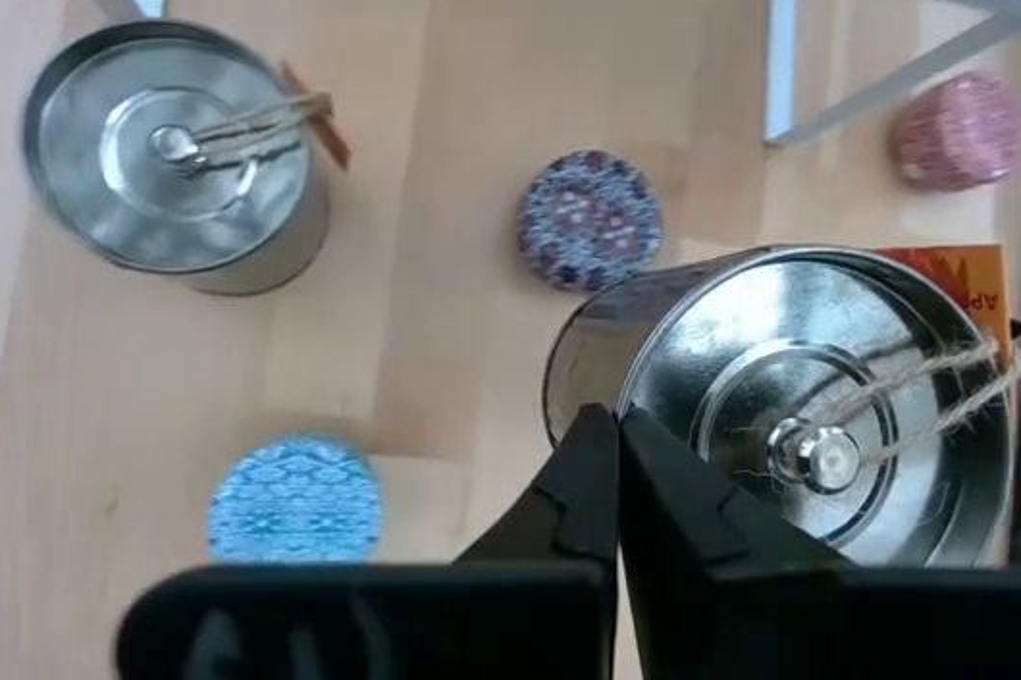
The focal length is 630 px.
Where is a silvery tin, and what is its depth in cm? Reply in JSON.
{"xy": [180, 155], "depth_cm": 17.9}
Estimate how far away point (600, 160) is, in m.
0.270
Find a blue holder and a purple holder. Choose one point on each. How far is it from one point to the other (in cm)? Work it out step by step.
Blue holder: pixel (293, 501), depth ≈ 23.3 cm
Purple holder: pixel (592, 220), depth ≈ 26.7 cm
Difference across the image ≈ 15.9 cm
Depth difference = 26.7 - 23.3 = 3.4 cm
Total distance = √(difference across the image² + depth difference²) = √(15.9² + 3.4²) = 16.3 cm
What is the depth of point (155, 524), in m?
0.253
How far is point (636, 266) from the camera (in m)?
0.273
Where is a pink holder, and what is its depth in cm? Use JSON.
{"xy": [960, 130], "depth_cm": 32.9}
